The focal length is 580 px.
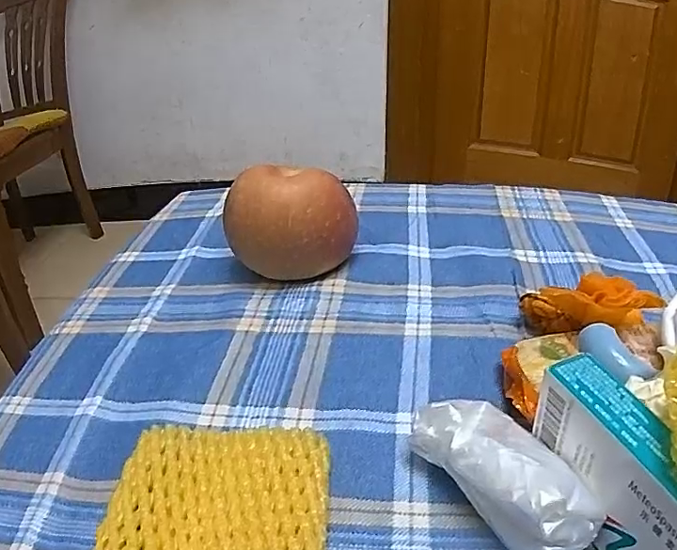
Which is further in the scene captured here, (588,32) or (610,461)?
(588,32)

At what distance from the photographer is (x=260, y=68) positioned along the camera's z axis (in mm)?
1577

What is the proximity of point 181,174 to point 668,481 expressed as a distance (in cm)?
180.8

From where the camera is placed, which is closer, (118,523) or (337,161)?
(118,523)

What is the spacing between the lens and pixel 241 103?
164.5cm

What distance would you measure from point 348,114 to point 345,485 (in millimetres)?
1498

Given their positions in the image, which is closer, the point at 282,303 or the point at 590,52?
the point at 282,303

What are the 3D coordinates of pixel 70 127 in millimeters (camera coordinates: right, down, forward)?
(-845, -501, 1652)

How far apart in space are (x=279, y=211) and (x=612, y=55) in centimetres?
159.9

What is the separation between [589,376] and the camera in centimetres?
17.3

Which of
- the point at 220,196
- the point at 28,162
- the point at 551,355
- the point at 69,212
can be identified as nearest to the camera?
the point at 551,355

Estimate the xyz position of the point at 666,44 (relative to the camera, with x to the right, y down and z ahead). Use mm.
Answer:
(918, -755, 1447)

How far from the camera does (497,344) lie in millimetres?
272

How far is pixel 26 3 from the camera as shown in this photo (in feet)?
4.96

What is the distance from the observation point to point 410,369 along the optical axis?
260mm

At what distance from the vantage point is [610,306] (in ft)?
0.73

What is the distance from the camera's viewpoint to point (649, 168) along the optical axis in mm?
1642

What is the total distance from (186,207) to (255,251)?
17.3 cm

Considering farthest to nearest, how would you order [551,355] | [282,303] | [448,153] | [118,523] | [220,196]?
[448,153] > [220,196] > [282,303] > [551,355] > [118,523]

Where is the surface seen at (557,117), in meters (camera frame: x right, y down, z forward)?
(0.646, -0.518, 1.669)

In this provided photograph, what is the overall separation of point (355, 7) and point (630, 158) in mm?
951

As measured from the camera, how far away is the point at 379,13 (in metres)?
1.44

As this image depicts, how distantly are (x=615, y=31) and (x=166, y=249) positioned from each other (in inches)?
62.67
